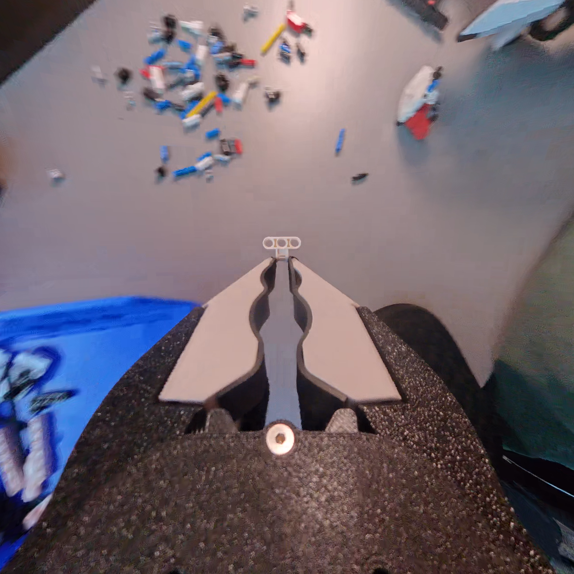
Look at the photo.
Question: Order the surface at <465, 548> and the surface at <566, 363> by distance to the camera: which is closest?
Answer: The surface at <465, 548>

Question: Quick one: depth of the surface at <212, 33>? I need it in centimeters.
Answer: Approximately 25.7 centimeters

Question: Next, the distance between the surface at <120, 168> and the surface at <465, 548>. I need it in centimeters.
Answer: Approximately 33.4 centimeters

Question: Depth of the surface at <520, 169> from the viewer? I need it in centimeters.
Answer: Approximately 26.1 centimeters

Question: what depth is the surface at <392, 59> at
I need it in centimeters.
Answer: Approximately 26.8 centimeters

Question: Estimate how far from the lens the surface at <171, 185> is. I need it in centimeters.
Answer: Approximately 24.9 centimeters

